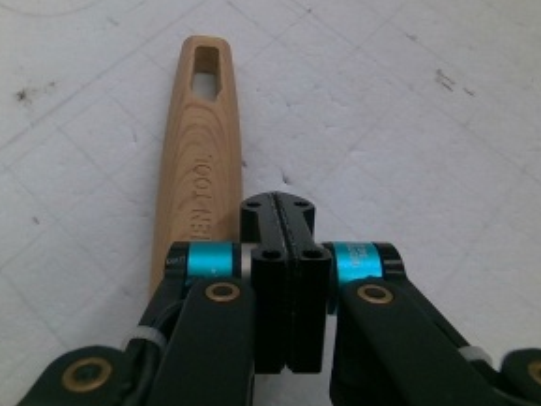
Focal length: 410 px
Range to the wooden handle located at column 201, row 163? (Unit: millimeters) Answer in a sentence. The distance from the camera to the wooden handle located at column 201, row 163 is 110 mm.
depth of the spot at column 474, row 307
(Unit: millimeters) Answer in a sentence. The distance from the camera to the spot at column 474, row 307 is 124 mm.
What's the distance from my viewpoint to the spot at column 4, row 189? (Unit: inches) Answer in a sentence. Looking through the camera, the spot at column 4, row 189 is about 4.5 in away.
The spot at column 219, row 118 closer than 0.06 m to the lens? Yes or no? No
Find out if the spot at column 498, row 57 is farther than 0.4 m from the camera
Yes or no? No
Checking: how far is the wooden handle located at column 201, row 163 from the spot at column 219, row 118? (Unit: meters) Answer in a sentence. The vector from the wooden handle located at column 201, row 163 to the spot at column 219, row 118 has a length of 0.016 m.
